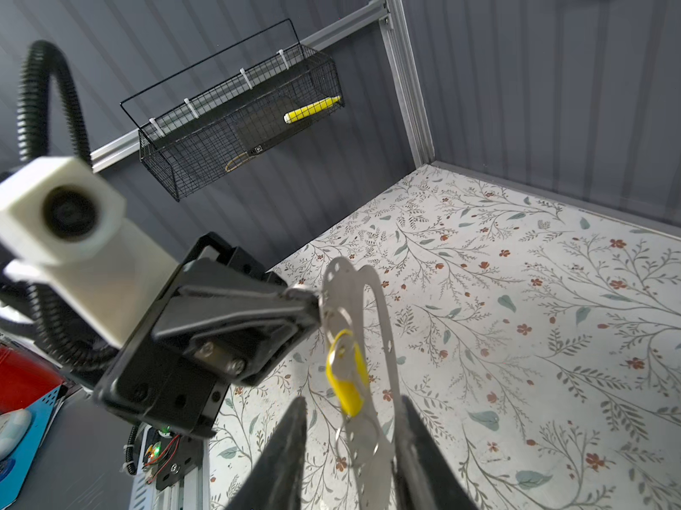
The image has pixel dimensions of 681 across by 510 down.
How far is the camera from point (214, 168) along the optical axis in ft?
2.092

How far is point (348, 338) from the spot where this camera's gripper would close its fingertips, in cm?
3.0

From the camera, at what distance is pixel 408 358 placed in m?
0.421

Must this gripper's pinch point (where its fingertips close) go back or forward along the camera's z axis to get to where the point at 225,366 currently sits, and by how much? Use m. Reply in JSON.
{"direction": "forward", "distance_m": 0.066}

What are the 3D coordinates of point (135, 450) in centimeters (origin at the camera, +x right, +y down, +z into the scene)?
(-35.1, 31.5, 51.4)

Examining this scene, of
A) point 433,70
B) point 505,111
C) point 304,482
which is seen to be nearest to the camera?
point 304,482

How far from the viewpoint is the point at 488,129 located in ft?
2.023

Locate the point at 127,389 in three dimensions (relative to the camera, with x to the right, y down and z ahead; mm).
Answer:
(-95, 56, 133)

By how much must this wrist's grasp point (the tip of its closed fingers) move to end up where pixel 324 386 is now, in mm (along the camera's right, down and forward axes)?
(-26, 141, 352)

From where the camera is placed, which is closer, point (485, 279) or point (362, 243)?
point (485, 279)

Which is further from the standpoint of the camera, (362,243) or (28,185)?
(362,243)

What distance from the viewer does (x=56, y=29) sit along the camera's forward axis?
1.600 ft

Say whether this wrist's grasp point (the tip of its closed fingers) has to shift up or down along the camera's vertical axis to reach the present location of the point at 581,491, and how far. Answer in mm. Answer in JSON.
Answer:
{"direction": "down", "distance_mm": 154}

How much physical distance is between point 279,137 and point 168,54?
10.18 inches

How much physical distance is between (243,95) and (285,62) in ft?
0.372

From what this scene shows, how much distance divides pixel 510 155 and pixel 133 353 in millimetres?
702

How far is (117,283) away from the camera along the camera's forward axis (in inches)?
5.79

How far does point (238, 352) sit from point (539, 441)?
0.322 m

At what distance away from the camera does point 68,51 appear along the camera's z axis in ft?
1.652

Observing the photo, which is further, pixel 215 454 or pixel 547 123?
pixel 547 123

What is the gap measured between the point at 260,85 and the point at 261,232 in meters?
0.327

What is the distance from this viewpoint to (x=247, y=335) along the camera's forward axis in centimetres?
16.4

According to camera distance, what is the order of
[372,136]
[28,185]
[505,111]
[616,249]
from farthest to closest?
[372,136] > [505,111] > [616,249] > [28,185]

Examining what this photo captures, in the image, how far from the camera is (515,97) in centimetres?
51.8

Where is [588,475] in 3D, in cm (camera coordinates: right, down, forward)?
(23.2, 19.2, 26.2)

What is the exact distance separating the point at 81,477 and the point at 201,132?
631 mm

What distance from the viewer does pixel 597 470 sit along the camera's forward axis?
0.860 ft
